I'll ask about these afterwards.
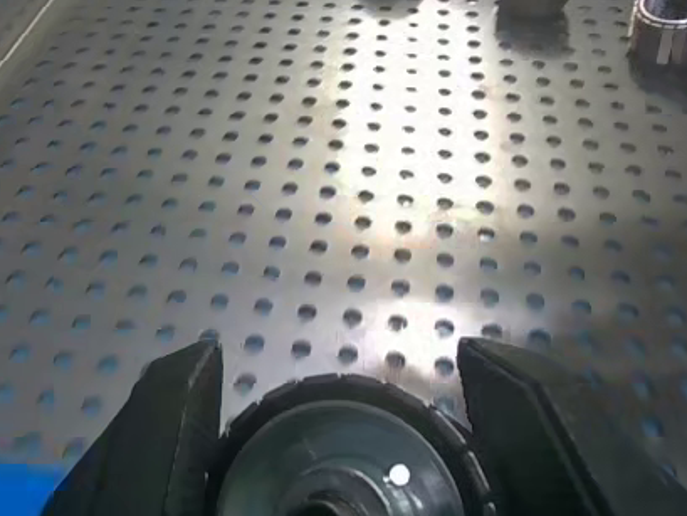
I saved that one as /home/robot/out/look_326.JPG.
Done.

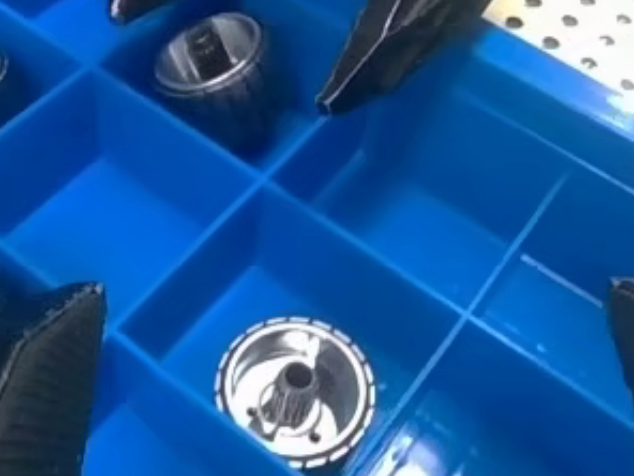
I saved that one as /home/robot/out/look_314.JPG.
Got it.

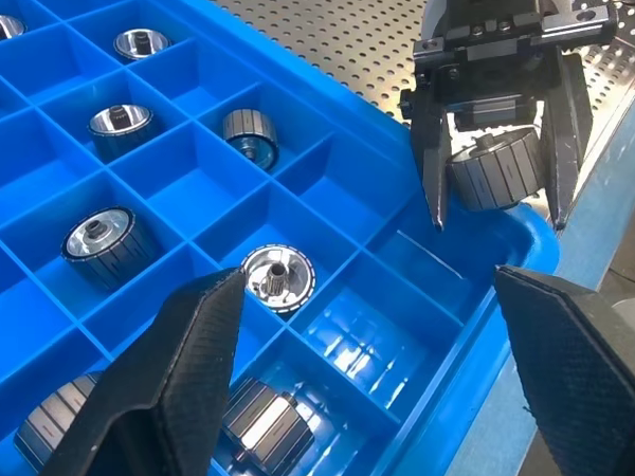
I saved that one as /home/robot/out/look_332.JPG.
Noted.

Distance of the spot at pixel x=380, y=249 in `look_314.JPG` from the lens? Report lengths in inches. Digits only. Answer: 9.2
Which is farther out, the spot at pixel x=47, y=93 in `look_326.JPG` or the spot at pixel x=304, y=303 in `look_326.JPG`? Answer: spot at pixel x=47, y=93 in `look_326.JPG`
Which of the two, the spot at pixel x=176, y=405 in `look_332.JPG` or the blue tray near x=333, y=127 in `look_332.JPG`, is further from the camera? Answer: blue tray near x=333, y=127 in `look_332.JPG`
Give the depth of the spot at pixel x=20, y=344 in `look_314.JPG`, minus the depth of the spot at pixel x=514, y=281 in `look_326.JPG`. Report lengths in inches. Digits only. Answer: -6.4
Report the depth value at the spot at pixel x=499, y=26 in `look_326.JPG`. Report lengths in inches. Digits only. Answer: 14.1
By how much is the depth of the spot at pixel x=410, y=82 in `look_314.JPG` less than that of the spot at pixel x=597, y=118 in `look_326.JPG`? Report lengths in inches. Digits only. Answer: 3.1
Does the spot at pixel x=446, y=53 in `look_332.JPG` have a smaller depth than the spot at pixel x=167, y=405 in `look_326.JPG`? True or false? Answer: false
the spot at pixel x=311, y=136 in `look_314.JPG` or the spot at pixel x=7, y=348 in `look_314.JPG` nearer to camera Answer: spot at pixel x=7, y=348 in `look_314.JPG`
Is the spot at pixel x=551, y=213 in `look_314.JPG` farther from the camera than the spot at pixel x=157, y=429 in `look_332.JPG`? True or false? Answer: true
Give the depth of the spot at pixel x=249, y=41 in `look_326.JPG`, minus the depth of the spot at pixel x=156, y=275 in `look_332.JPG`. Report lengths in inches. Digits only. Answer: 6.4
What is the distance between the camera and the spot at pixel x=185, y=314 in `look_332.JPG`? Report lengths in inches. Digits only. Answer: 2.9
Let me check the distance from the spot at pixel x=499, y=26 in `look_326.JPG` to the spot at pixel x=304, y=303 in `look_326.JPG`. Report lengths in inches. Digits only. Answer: 8.2
